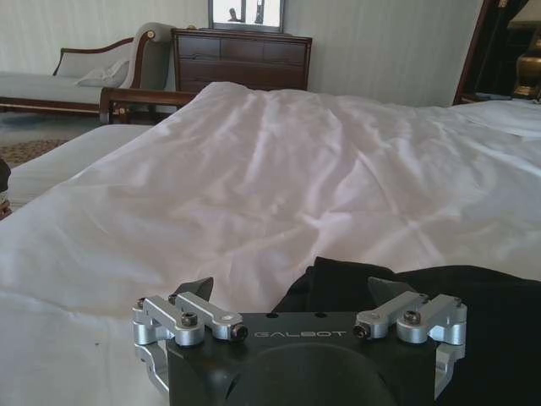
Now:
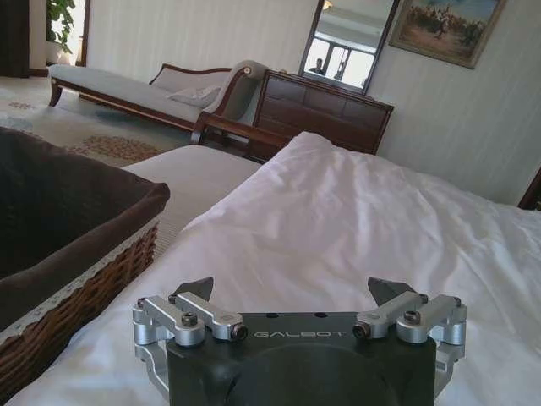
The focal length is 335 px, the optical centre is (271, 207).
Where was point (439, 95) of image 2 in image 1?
[355, 16]
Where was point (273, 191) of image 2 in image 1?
[153, 142]
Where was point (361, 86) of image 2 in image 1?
[278, 25]
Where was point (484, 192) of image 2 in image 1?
[419, 104]
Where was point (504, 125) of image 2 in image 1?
[422, 33]
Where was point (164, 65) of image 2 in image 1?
[63, 50]
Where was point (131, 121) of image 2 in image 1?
[47, 120]
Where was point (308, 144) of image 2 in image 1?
[214, 93]
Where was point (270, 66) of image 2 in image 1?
[177, 24]
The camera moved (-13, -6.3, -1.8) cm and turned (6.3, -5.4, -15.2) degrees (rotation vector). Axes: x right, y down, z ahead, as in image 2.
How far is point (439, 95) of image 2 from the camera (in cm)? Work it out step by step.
Match in image 1: (355, 16)
Lens distortion: small
Corrected for the turn = (355, 16) rotated by (-6.3, 5.4, 15.2) degrees = (426, 88)
Parallax in x = 426 − 439 = -13 px
Pixels from centre = 426 − 271 = 155 px
Depth = (focal length × move right − pixels from centre × move ahead) / parallax = (335 × (-13) − 155 × (-1.8)) / (-13) = (-4355 − (-279)) / (-13) = -4076 / (-13) = 313.5 cm
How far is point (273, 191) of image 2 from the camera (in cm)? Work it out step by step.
Match in image 1: (153, 142)
Lens distortion: small
Corrected for the turn = (153, 142) rotated by (-6.3, 5.4, 15.2) degrees = (204, 157)
Parallax in x = 204 − 273 = -69 px
Pixels from centre = 204 − 271 = -67 px
Depth = (focal length × move right − pixels from centre × move ahead) / parallax = (335 × (-13) − (-67) × (-1.8)) / (-69) = (-4355 − 120.6) / (-69) = -4475.6 / (-69) = 64.9 cm
